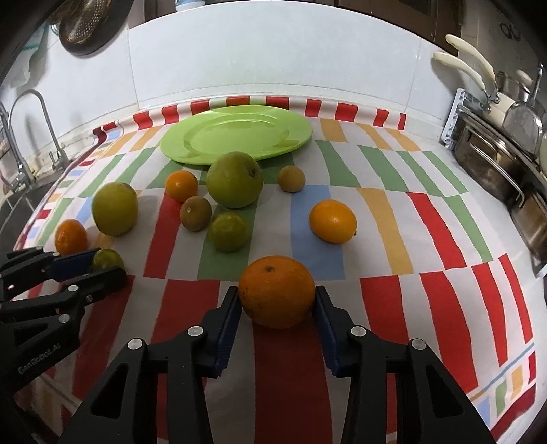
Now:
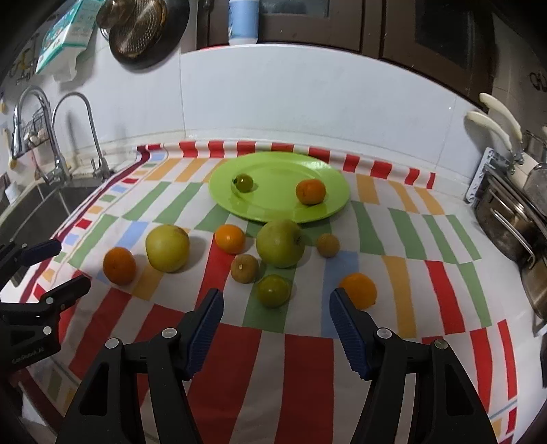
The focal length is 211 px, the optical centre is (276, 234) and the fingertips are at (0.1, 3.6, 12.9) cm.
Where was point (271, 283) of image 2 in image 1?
[225, 221]
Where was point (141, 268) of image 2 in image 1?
[93, 240]
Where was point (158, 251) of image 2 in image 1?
[101, 210]
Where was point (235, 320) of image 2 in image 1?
[188, 274]
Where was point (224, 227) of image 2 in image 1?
[173, 175]
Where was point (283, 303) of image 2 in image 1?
[243, 244]
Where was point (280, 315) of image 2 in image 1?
[240, 260]
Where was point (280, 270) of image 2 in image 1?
[238, 211]
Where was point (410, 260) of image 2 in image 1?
[390, 192]
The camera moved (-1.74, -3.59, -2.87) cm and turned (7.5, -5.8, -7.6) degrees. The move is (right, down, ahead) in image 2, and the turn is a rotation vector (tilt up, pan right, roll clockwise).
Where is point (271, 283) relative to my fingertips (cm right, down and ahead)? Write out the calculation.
Same point in image 1: (225, 221)
Lens distortion: small
Without the rotation = (225, 221) rotated by (-7.5, 5.8, 7.6) degrees = (247, 243)
Parallax in y = 243 − 283 = -40 px
Pixels from centre = 243 − 234 = 9 px
Depth = (focal length × move down − pixels from centre × move ahead) / parallax = (211 × (-3.59) − 9 × (-2.87)) / (-40) = (-757.49 − (-25.83)) / (-40) = -731.66 / (-40) = 18.3 cm
Right of the camera = (x − centre x) × depth / focal length = (271 − 276) × 18.3 / 211 = -0.4 cm
Down from the camera = (y − centre y) × depth / focal length = (283 − 234) × 18.3 / 211 = 4.2 cm
From the fingertips = (right, down, depth) − fingertips = (-0.4, 4.2, 18.3) − (0.1, 3.6, 12.9) = (-0.5, 0.6, 5.4) cm
Is that point where the fingertips would close? no
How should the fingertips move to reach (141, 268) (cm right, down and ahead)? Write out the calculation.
Same point in image 1: (93, 240)
Lens distortion: too large to triangulate
Depth by eye ≈ 20.2 cm
Right of the camera ≈ -15.4 cm
Down from the camera ≈ 3.8 cm
From the fingertips = (right, down, depth) − fingertips = (-15.4, 3.8, 20.2) − (0.1, 3.6, 12.9) = (-15.5, 0.2, 7.3) cm
Is that point where the fingertips would close? no
